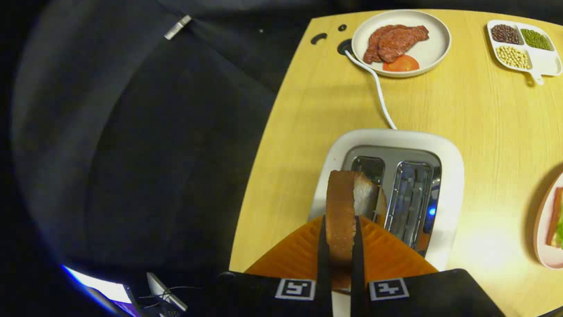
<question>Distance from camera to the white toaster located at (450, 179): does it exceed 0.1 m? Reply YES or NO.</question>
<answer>YES.</answer>
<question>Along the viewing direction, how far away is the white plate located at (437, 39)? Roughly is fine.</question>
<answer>From the lens, the white plate located at (437, 39) is about 0.32 m away.</answer>
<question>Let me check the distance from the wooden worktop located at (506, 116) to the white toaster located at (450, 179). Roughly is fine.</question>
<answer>Straight-line distance, the wooden worktop located at (506, 116) to the white toaster located at (450, 179): 0.26 m.</answer>
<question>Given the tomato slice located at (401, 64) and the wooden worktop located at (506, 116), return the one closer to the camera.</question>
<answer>For the tomato slice located at (401, 64) versus the wooden worktop located at (506, 116), closer to the camera is the wooden worktop.</answer>
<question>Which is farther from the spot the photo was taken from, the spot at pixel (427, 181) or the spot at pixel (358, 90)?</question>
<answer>Measured from the camera, the farther of the spot at pixel (427, 181) and the spot at pixel (358, 90) is the spot at pixel (358, 90).</answer>
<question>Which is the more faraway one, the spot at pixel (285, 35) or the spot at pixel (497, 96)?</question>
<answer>Of the spot at pixel (285, 35) and the spot at pixel (497, 96), the camera is farther from the spot at pixel (285, 35).</answer>
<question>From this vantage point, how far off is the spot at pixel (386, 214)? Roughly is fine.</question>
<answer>Relative to the camera, the spot at pixel (386, 214) sits at a depth of 0.16 m.</answer>
